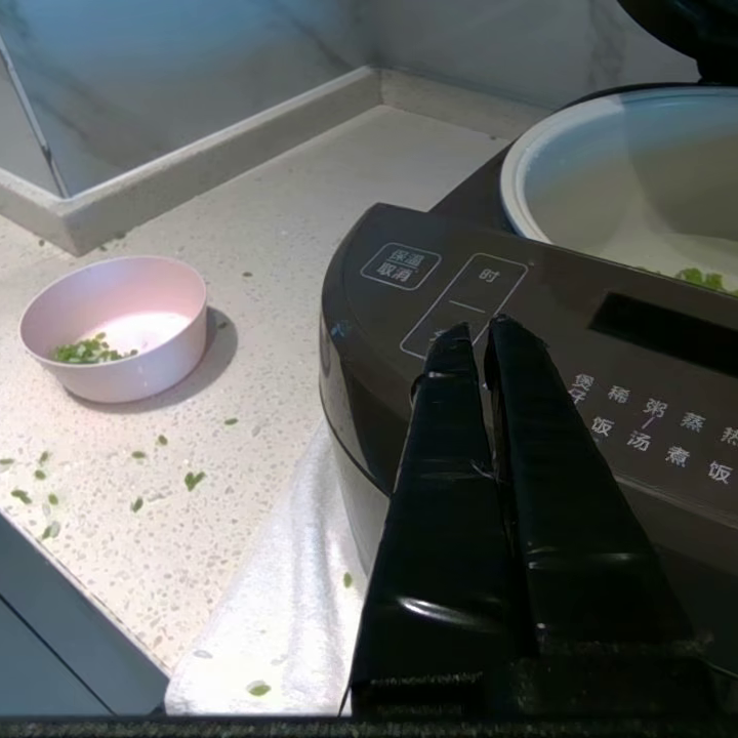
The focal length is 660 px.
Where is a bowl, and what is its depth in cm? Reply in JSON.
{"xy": [132, 298], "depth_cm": 48.8}
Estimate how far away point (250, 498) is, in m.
0.379
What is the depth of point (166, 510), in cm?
37.4
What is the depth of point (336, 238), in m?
0.577
